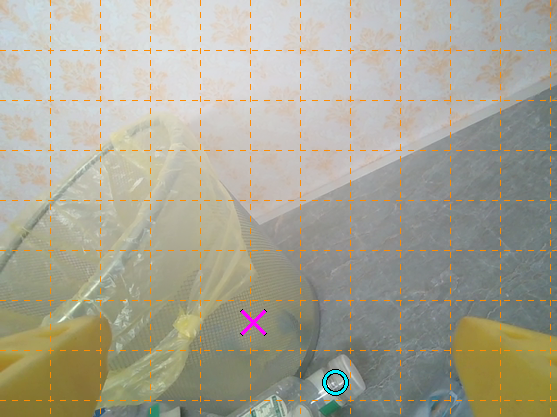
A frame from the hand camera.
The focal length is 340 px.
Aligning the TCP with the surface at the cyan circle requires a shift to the right.
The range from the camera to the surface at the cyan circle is 33.2 centimeters.
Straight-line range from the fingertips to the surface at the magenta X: 23.9 centimeters.
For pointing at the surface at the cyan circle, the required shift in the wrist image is down.
